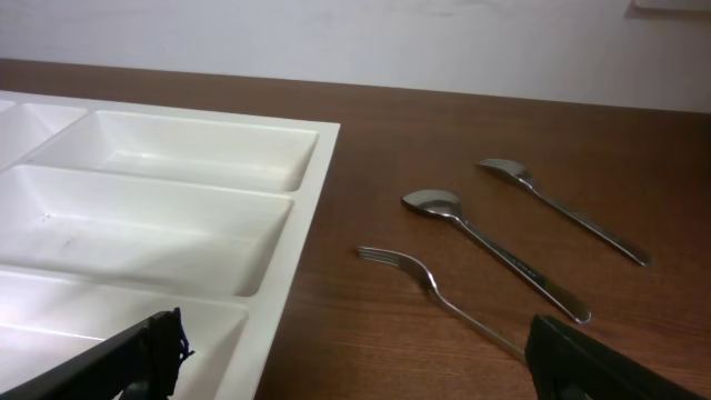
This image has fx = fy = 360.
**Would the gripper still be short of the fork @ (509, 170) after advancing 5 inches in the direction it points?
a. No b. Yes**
b.

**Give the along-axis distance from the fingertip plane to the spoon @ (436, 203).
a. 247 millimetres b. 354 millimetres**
a.

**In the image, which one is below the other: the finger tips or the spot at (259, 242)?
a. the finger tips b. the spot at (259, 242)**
a.

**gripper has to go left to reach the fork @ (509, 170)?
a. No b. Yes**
a.

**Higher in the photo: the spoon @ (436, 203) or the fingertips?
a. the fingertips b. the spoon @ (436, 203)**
b.

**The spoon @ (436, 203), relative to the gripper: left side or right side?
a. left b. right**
b.

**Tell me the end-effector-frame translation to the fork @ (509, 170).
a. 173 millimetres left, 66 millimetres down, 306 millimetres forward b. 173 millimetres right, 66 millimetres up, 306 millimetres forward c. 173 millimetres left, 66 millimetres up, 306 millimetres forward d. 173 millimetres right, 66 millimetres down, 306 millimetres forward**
d.

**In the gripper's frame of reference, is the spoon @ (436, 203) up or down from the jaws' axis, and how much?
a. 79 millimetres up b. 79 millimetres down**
b.

